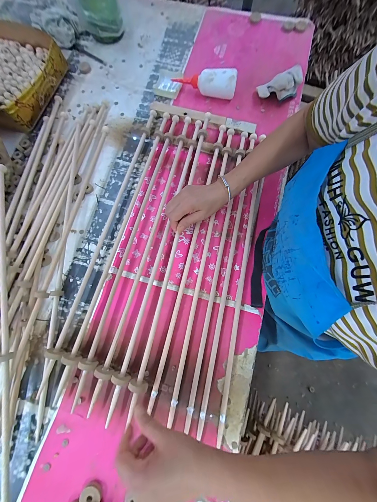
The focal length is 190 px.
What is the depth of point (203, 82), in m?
0.501
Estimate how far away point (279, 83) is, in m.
0.502
